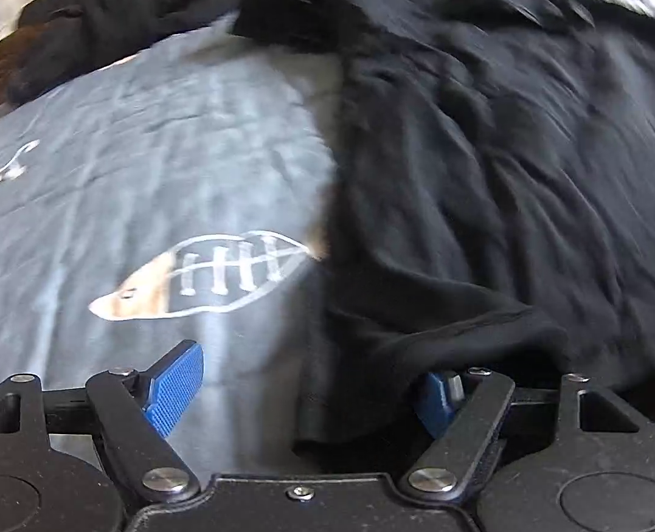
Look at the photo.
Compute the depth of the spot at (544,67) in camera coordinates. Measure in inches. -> About 11.8 in from the camera.
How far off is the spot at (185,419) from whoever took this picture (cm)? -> 16.4 cm from the camera.
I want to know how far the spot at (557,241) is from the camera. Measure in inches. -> The spot at (557,241) sits about 6.8 in away.
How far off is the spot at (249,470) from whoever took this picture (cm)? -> Roughly 14.7 cm.
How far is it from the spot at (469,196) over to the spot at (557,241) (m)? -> About 0.045 m, straight-line.
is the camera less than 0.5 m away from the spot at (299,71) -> yep
